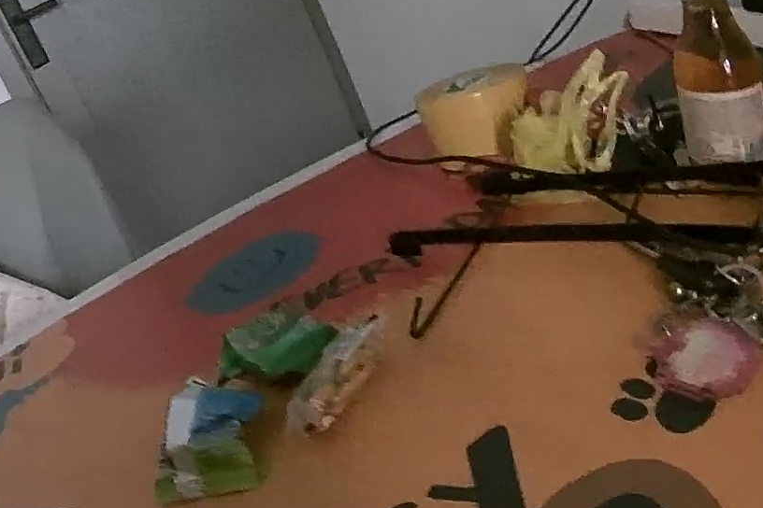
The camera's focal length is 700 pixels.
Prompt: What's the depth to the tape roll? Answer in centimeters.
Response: 42.3 cm

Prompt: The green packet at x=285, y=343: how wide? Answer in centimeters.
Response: 5.0 cm

